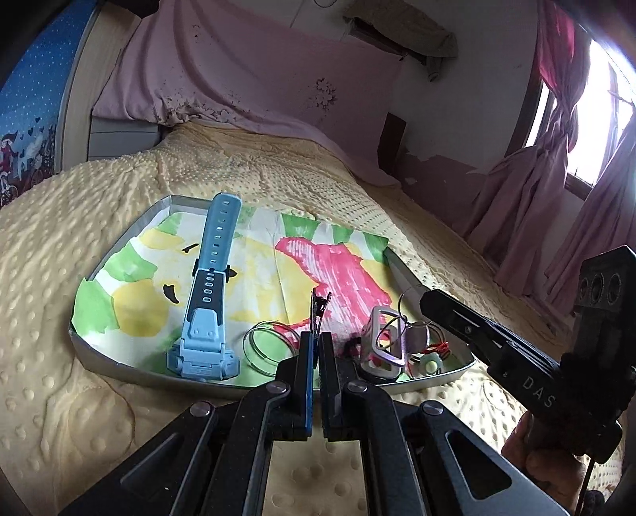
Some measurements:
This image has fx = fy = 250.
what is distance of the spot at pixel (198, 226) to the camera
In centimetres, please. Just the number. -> 27.9
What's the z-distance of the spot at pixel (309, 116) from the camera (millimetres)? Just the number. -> 1233
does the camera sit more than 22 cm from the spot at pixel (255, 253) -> Yes.
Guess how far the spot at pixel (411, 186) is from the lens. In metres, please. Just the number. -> 1.454
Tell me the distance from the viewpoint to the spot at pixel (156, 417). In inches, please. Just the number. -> 3.9
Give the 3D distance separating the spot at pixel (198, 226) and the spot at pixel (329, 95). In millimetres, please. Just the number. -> 1417
